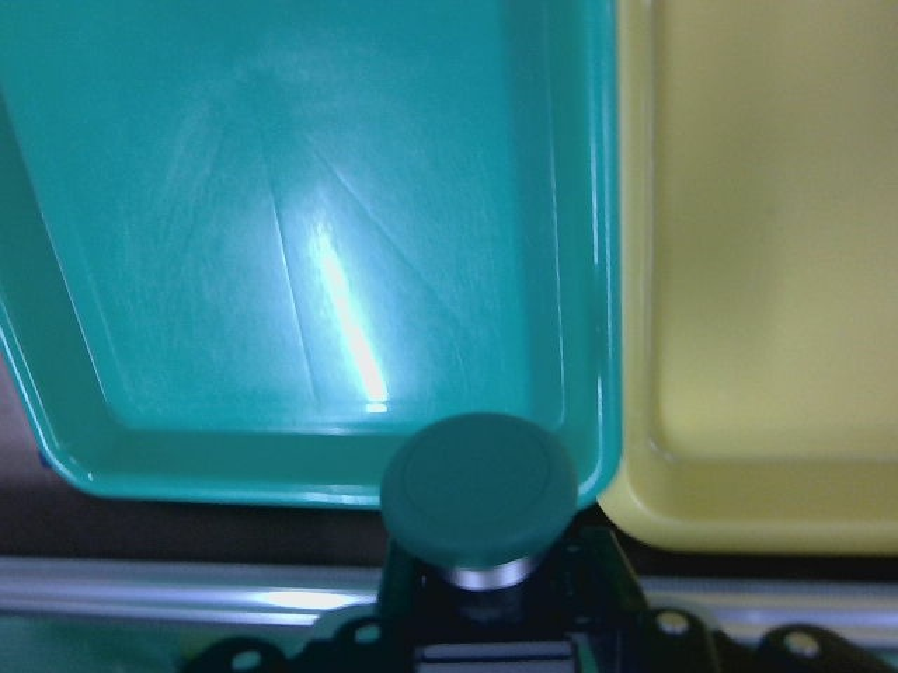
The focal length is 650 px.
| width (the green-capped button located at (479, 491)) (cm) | 3.9 |
